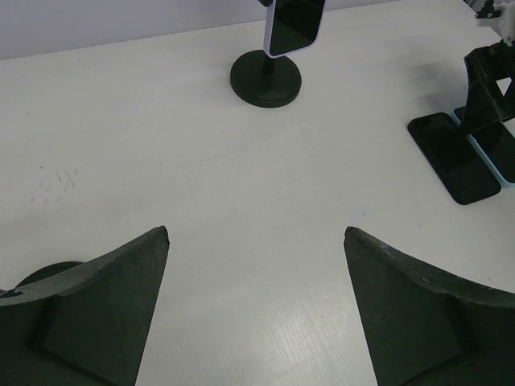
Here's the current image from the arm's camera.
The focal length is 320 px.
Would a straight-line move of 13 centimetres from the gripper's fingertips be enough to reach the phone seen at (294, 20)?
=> No.
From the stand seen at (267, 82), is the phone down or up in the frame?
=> Up.
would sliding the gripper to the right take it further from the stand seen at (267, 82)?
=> No.
